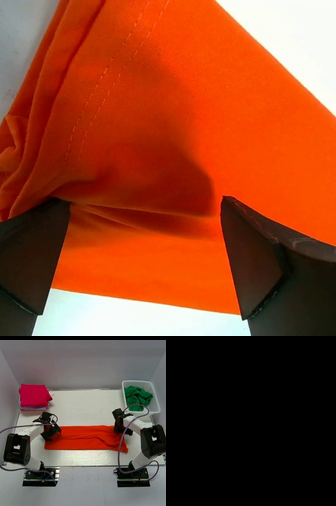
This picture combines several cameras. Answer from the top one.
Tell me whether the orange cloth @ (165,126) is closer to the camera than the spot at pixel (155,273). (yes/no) Yes
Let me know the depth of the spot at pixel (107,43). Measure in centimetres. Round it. Approximately 10 centimetres
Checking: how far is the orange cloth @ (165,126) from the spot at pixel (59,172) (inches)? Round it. Approximately 2 inches
